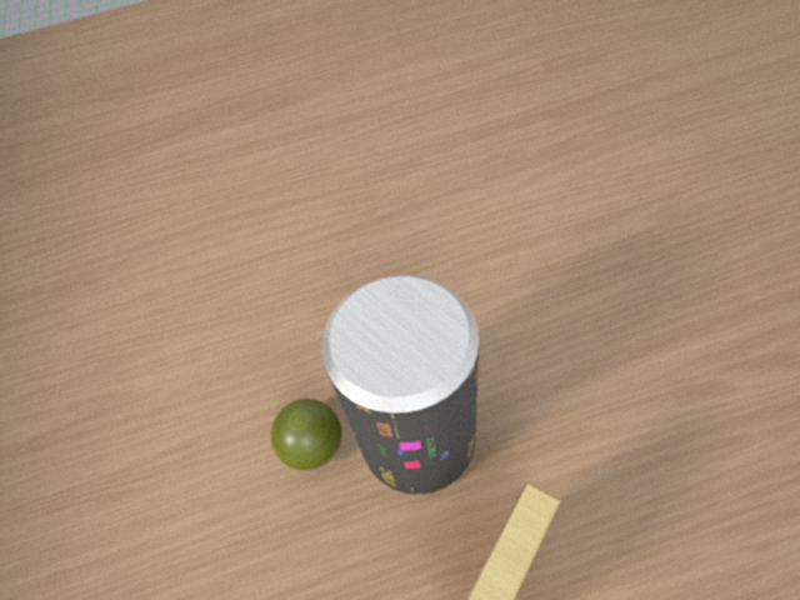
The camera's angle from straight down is 34 deg.
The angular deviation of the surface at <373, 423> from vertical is 0 deg.
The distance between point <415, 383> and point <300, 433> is 108 millimetres.
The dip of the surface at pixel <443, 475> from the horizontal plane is 90 deg.
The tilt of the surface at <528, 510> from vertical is 90 deg.
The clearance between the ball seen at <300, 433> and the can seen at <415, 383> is 9 millimetres.
